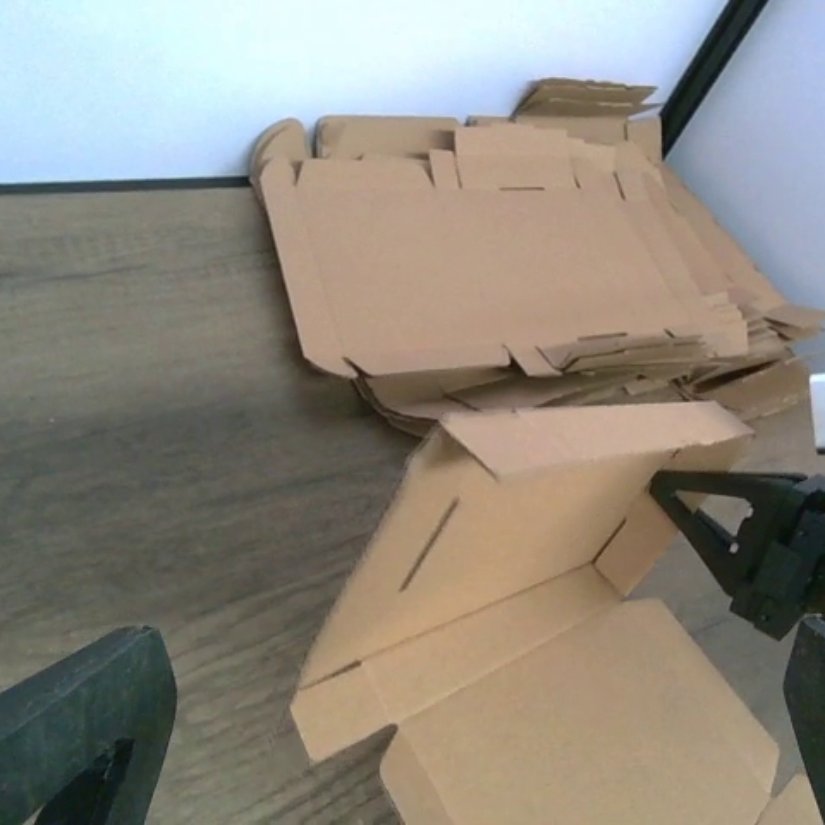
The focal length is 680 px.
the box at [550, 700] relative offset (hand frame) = Right 3.5 cm / down 18.7 cm / forward 16.4 cm.
